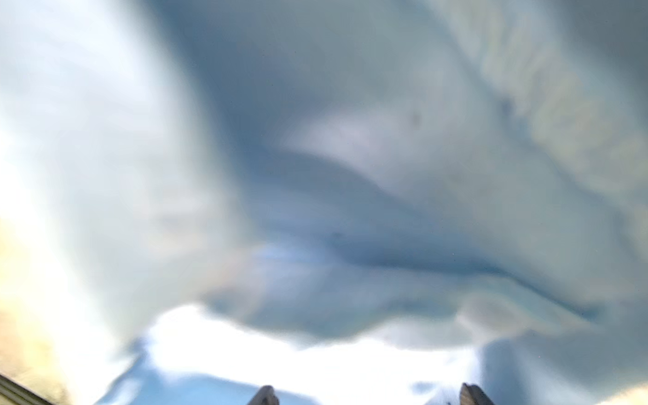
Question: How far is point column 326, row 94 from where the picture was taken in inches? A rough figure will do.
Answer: about 3 inches

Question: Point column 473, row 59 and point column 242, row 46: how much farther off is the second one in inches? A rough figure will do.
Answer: about 1 inch

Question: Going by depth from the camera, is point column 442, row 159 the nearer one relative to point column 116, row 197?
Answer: yes

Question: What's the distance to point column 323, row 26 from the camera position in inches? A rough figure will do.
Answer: about 3 inches

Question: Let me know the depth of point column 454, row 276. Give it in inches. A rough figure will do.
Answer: about 4 inches

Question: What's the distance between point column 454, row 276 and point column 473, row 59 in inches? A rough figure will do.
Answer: about 2 inches

